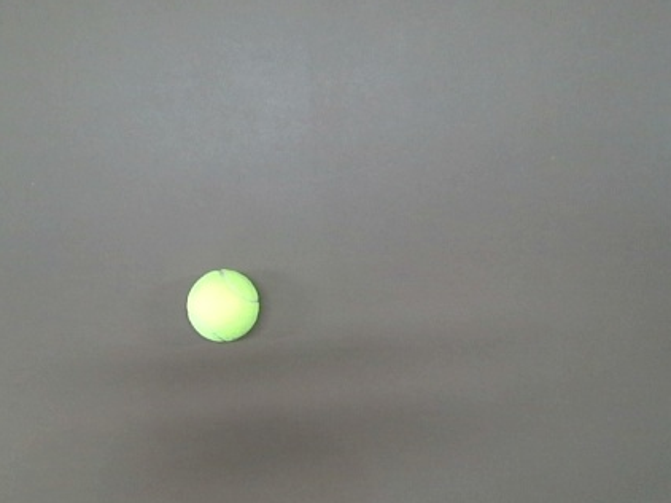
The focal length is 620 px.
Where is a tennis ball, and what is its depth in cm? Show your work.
Location: (221, 298)
Edge pixels: (223, 269), (223, 341)
Size in pixels = 341 - 269 = 72 px
Actual size ≈ 6.5 cm
Distance from the camera = focal length · actual size / size in pixels = 620 · 6.5 / 72 = 56.0 cm
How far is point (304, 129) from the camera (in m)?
0.571
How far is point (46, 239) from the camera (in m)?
0.590
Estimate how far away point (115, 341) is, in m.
0.605
